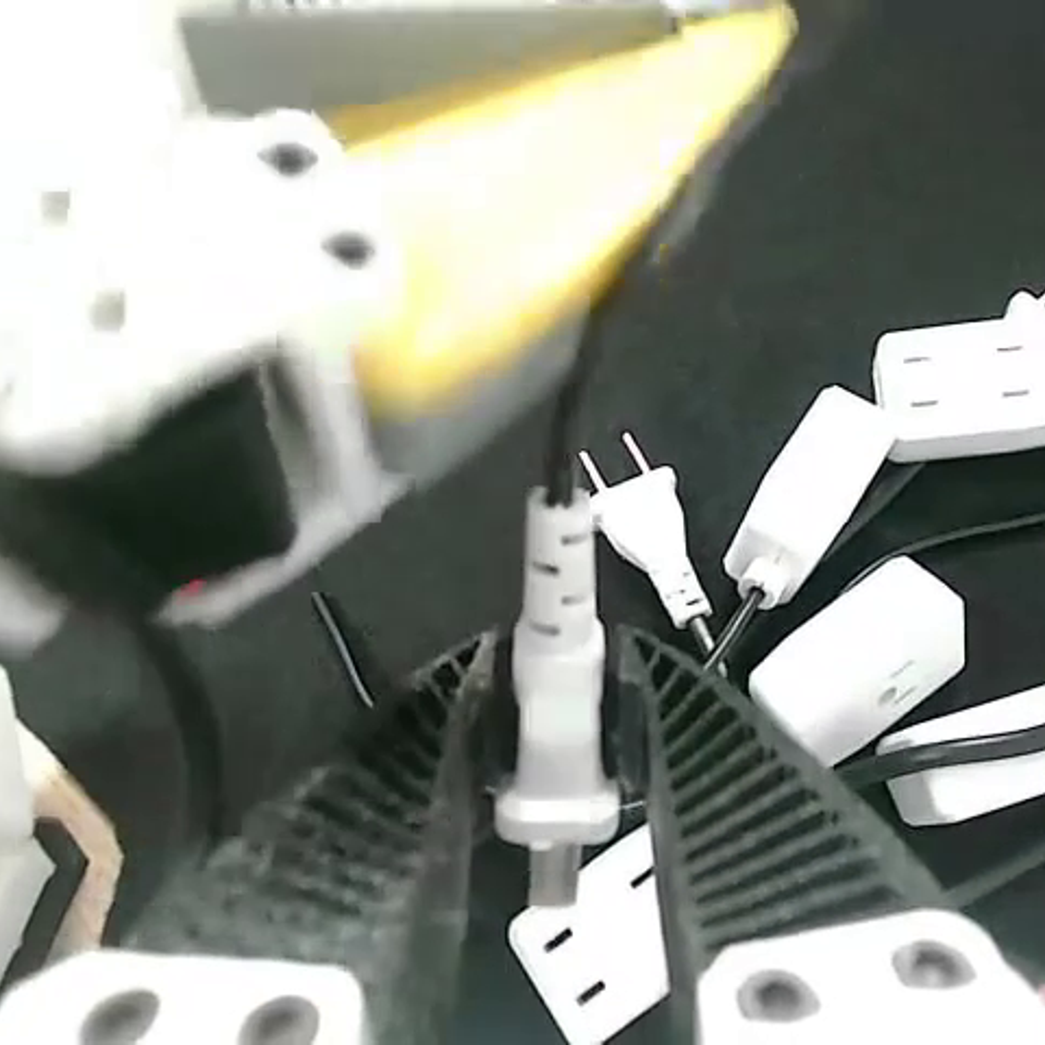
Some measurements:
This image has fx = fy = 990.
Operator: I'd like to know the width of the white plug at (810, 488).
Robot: 22 mm
